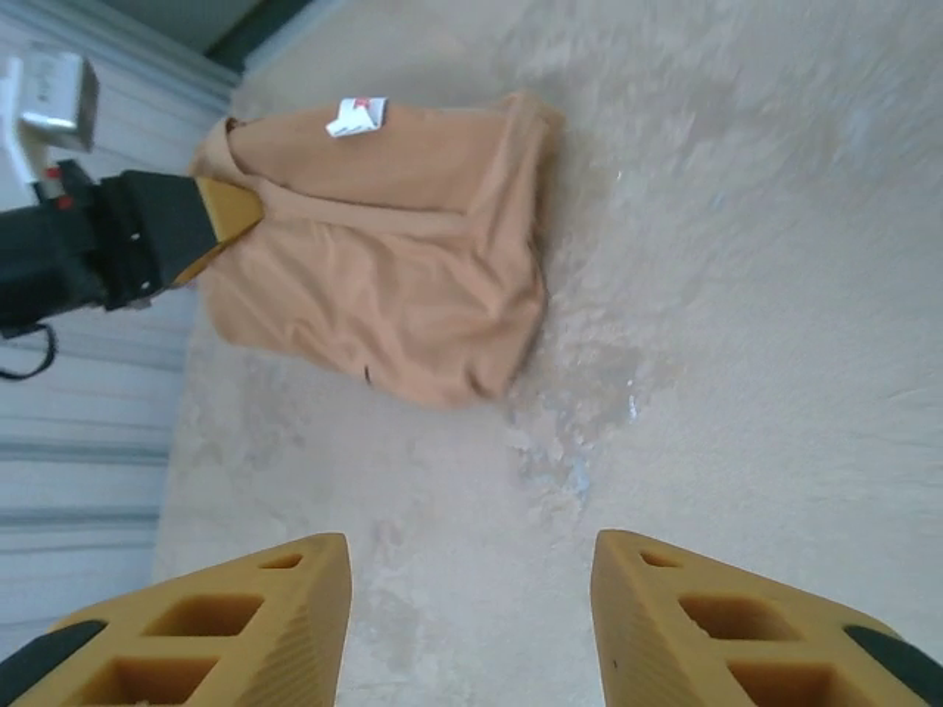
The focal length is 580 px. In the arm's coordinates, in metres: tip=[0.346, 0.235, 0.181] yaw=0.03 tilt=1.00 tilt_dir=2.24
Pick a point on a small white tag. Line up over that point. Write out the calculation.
Small white tag: pixel (361, 114)
Spot straight below the gripper: (790, 534)
Gap right in the image ≈ -0.158 m
Gap up in the image ≈ 0.216 m
Image right, in the arm's axes = (cos(yaw), sin(yaw)) = (cos(0.03), sin(0.03)) = (1.000, 0.030)
Image up, in the arm's axes = (-sin(yaw), cos(yaw)) = (-0.030, 1.000)
Move = gap right · image right + gap up · image up = -0.158 · (1.000, 0.030) + 0.216 · (-0.030, 1.000) = (-0.164, 0.211) m
Target = tip + move = (0.346, 0.235) + (-0.164, 0.211) = (0.182, 0.446) m
Distance to move = √((-0.164)² + 0.211²) = 0.267 m
Lined up before moving (within 0.02 m)? 0.267 ≥ 0.02, so no
